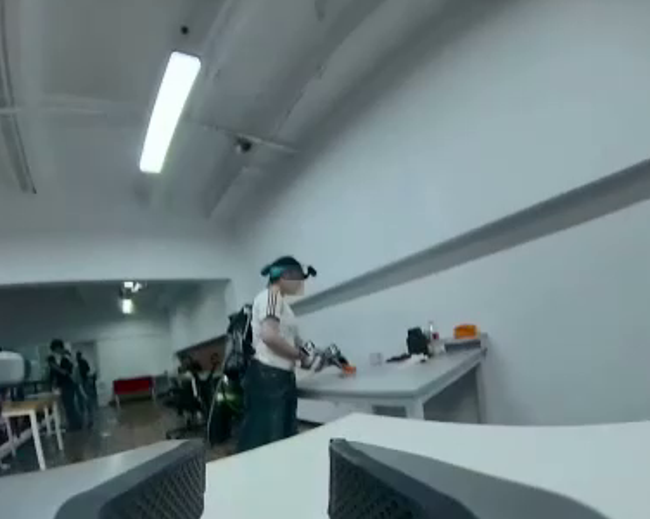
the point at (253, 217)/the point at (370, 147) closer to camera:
the point at (370, 147)
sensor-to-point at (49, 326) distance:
3.12 m
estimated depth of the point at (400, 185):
2.03 m
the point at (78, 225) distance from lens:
2.41 m
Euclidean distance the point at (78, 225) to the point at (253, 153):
2.38 m
